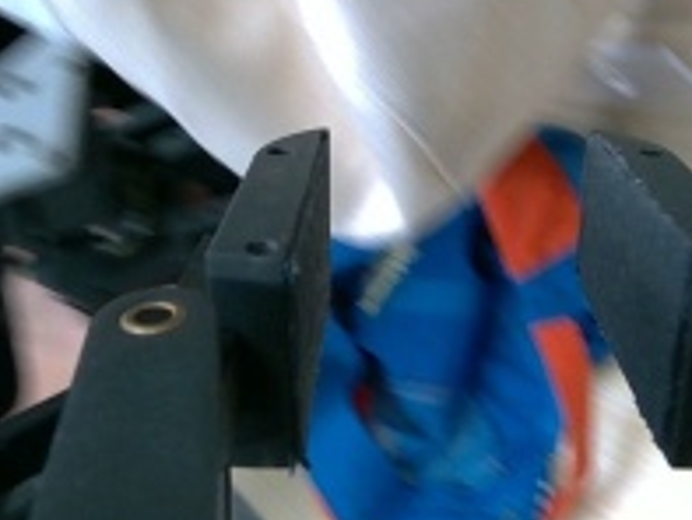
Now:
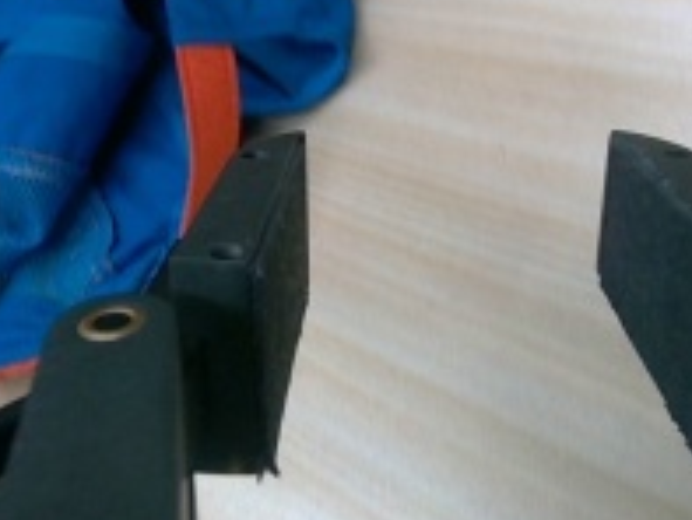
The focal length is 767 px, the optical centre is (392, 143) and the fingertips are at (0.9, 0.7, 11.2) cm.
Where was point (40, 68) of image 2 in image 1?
[417, 320]
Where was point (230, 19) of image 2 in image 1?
[564, 293]
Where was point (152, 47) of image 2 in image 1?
[493, 290]
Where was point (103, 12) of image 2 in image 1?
[458, 277]
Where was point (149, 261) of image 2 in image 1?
[532, 465]
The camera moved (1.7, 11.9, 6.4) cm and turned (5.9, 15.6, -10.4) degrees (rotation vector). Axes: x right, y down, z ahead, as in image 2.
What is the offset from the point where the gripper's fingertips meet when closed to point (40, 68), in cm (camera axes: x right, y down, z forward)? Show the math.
Match in image 1: (417, 320)
Lens distortion: small
With the camera's turn undone = (417, 320) rotated by (-5.9, -15.6, 10.4) degrees = (160, 395)
Shift in y = 395 - 68 = 327 px
Pixels from centre = 395 - 143 = 252 px
Depth = (focal length · move down - pixels from centre · move ahead) / shift = (767 · 11.9 - 252 · 6.4) / 327 = (9127.3 - 1612.8) / 327 = 7514.5 / 327 = 23.0 cm
Right of the camera = (x - centre x) · depth / focal length = (40 - 392) · 23.0 / 767 = -10.6 cm
Down from the camera = (y - centre y) · depth / focal length = (68 - 143) · 23.0 / 767 = -2.2 cm
Offset = (right, down, depth) - fingertips = (-10.6, -2.2, 23.0) - (0.9, 0.7, 11.2) = (-11.5, -2.9, 11.8) cm
Between the fingers? no
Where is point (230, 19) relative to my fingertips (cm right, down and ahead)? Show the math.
Match in image 1: (564, 293)
Lens distortion: small
With the camera's turn undone = (564, 293) rotated by (-5.9, -15.6, 10.4) degrees = (318, 384)
Shift in y = 384 - 19 = 365 px
Pixels from centre = 384 - 143 = 241 px
Depth = (focal length · move down - pixels from centre · move ahead) / shift = (767 · 11.9 - 241 · 6.4) / 365 = (9127.3 - 1542.4) / 365 = 7584.9 / 365 = 20.8 cm
Right of the camera = (x - centre x) · depth / focal length = (230 - 392) · 20.8 / 767 = -4.4 cm
Down from the camera = (y - centre y) · depth / focal length = (19 - 143) · 20.8 / 767 = -3.4 cm
Offset = (right, down, depth) - fingertips = (-4.4, -3.4, 20.8) - (0.9, 0.7, 11.2) = (-5.3, -4.1, 9.6) cm
Between the fingers? no
